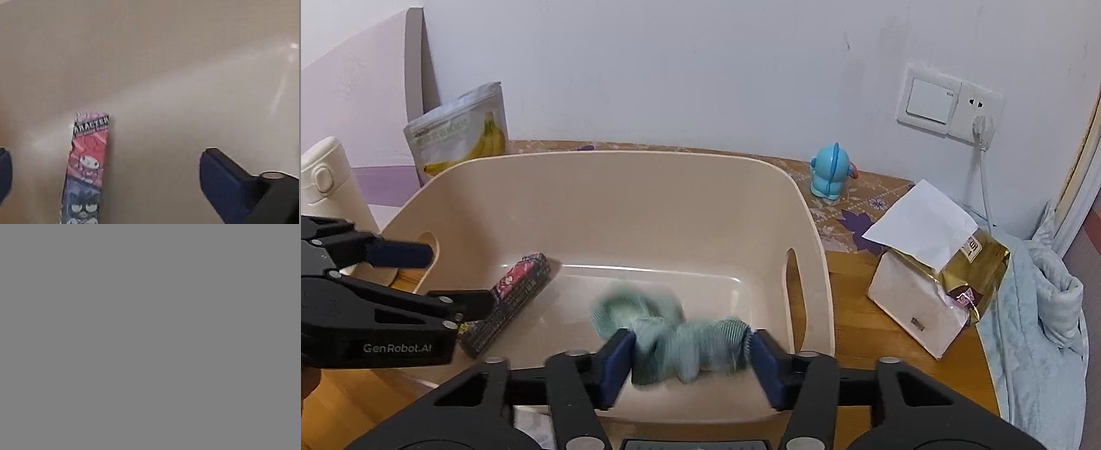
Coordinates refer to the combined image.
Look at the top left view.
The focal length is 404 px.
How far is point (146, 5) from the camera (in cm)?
26.7
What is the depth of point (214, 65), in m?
0.32
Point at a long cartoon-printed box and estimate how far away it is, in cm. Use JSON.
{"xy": [84, 185], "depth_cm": 23.6}
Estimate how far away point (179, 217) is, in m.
0.24
